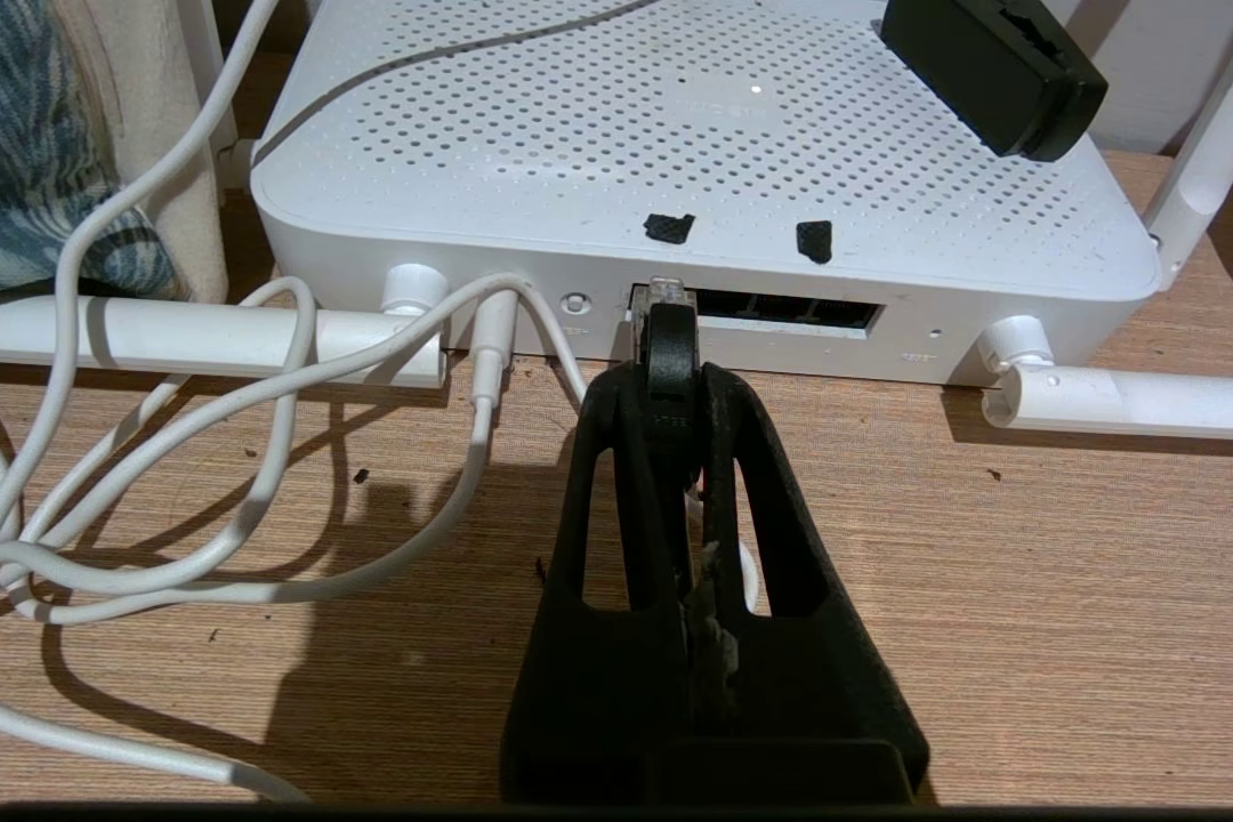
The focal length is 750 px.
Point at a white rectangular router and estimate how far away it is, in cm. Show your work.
Pixel: (473, 161)
Edges: (259, 145), (1132, 208)
Span in pixels = sqrt((1132 - 259)^2 + (208 - 145)^2) = 875 px
Real span: about 19.9 cm
Depth = focal length * real span / span in pixels = 750 * 19.9 / 875 = 17.1 cm
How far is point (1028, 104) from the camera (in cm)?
16.7
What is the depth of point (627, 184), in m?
0.16
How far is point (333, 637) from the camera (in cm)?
13.6
